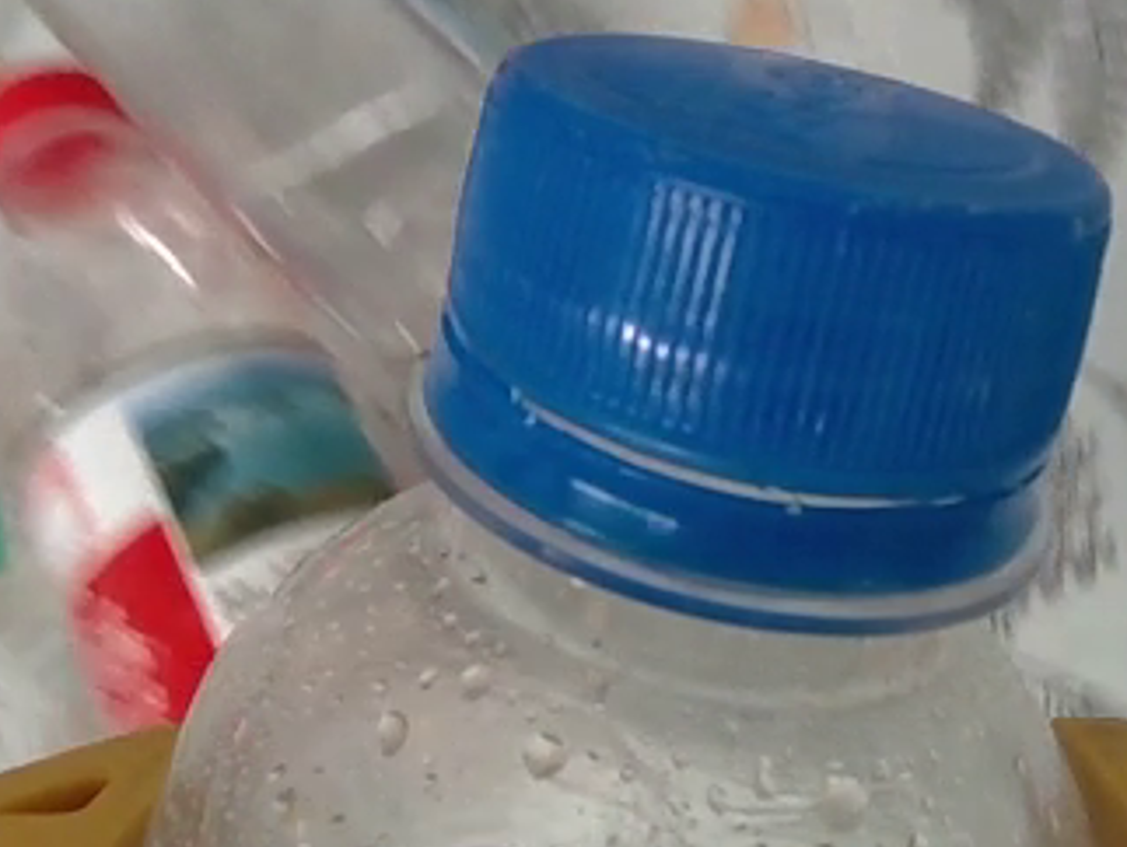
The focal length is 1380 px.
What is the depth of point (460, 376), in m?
0.070
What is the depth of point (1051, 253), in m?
0.065
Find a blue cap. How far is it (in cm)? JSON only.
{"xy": [740, 334], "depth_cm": 6.2}
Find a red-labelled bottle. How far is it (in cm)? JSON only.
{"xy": [183, 488], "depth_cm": 22.0}
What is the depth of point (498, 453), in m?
0.068
